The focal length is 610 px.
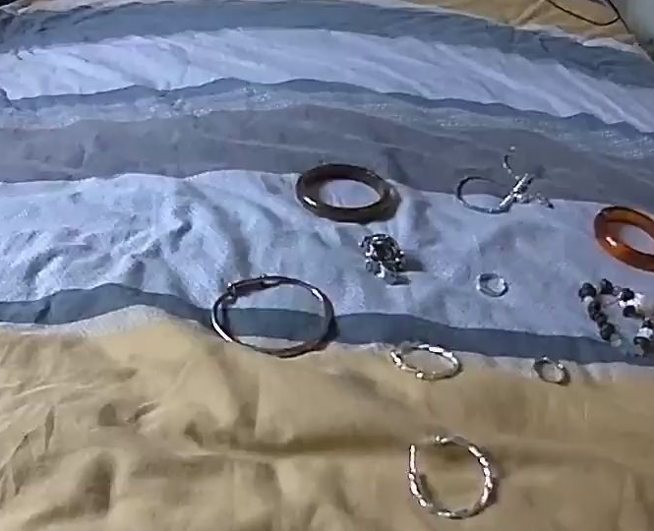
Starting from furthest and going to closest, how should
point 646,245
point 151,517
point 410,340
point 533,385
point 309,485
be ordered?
point 646,245 > point 410,340 > point 533,385 > point 309,485 > point 151,517

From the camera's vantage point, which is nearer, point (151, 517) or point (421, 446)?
point (151, 517)

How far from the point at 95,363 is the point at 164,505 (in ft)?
0.341

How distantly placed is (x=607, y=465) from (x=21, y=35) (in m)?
1.240

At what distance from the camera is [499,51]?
0.989m

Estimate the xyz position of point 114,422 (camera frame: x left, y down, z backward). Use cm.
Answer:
(10.3, 7.4, -27.3)

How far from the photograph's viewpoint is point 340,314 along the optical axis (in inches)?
14.04

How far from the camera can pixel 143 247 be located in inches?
15.74

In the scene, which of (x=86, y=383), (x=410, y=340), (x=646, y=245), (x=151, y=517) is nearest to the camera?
(x=151, y=517)

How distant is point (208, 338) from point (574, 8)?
1.489 m

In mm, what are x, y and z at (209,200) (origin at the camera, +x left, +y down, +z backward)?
(88, -51, -456)

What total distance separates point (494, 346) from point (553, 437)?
0.073 meters

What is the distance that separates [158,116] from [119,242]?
258 mm

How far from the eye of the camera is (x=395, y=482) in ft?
0.842

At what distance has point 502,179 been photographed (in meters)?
0.533

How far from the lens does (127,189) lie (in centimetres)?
47.3

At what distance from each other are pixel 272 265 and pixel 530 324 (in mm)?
169

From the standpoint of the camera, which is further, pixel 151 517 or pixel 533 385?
pixel 533 385

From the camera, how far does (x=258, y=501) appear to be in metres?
0.243

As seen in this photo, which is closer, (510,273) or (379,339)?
(379,339)

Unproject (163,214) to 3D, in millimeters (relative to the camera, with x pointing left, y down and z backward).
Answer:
(119, -40, -436)

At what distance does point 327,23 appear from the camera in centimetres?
103.7

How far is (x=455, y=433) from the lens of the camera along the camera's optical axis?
0.281 metres
